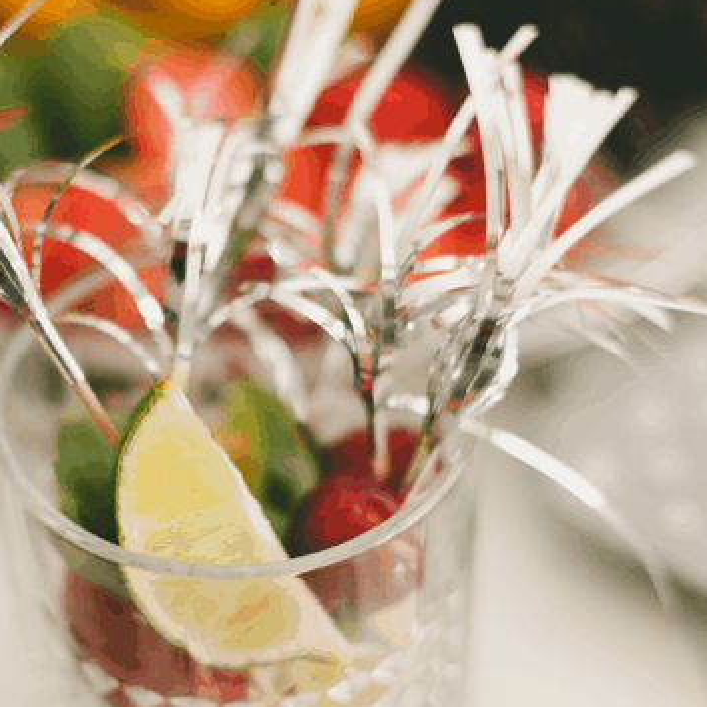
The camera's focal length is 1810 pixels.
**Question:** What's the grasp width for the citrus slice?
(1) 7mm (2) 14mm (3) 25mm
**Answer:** 3

